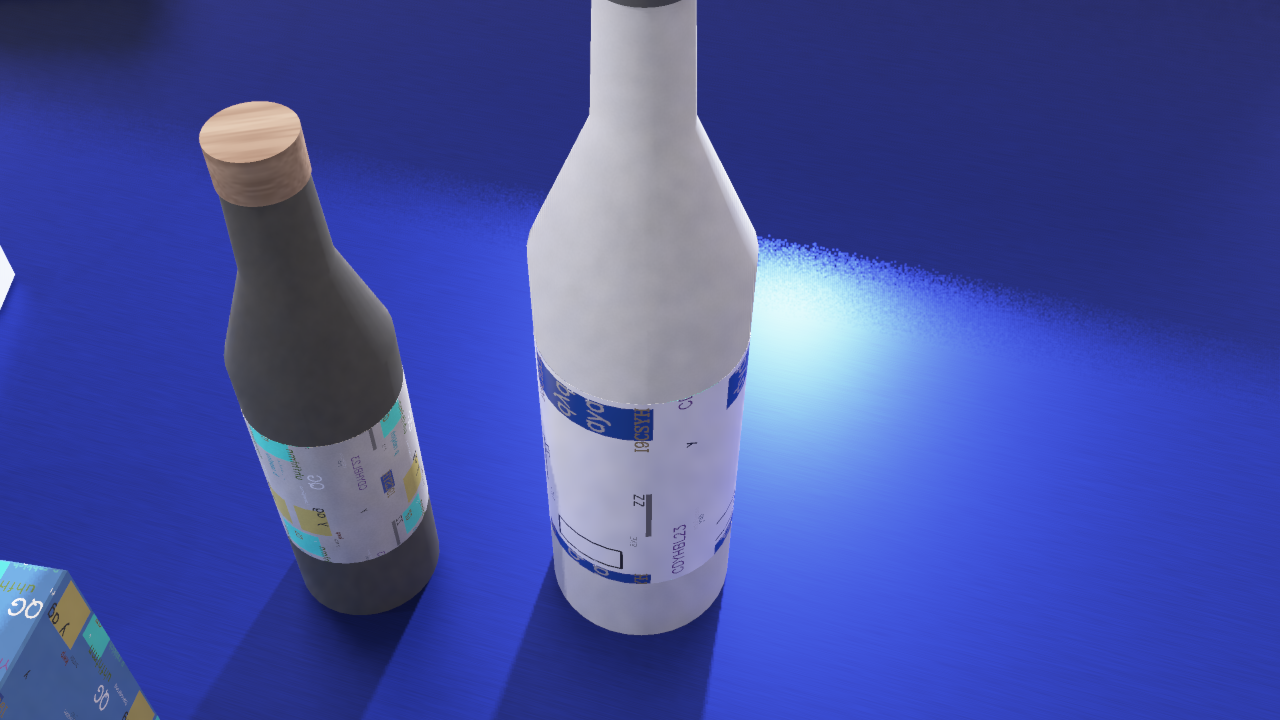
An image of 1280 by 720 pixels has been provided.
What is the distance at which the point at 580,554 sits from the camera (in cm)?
49.3

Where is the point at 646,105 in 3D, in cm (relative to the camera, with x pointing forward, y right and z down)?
(35.0, 0.2, -7.1)

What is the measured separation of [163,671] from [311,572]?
7.2 centimetres

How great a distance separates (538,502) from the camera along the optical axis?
0.568 metres

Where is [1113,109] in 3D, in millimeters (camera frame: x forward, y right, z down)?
(766, 290, -153)

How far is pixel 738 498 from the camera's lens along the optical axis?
1.869ft

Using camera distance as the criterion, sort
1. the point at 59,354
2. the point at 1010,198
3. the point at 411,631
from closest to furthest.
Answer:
1. the point at 411,631
2. the point at 59,354
3. the point at 1010,198

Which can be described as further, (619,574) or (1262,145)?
(1262,145)

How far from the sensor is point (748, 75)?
0.788 m

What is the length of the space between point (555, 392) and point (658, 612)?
0.421 feet

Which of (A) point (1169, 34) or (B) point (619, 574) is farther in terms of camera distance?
(A) point (1169, 34)

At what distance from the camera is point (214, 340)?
63.5 cm

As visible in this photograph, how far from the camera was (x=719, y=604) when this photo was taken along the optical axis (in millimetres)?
533

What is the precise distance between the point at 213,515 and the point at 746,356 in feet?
0.895

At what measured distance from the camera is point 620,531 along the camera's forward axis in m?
0.467

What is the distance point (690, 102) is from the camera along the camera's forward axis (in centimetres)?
35.8

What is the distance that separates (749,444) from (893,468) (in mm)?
68

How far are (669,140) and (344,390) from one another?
0.489 ft

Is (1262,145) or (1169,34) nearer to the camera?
(1262,145)

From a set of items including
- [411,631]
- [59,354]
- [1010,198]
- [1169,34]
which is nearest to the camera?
[411,631]

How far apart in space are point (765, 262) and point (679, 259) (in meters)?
0.303

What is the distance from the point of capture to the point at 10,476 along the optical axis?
1.893 feet

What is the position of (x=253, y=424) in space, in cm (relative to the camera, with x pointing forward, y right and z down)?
(44.6, -13.8, 2.3)
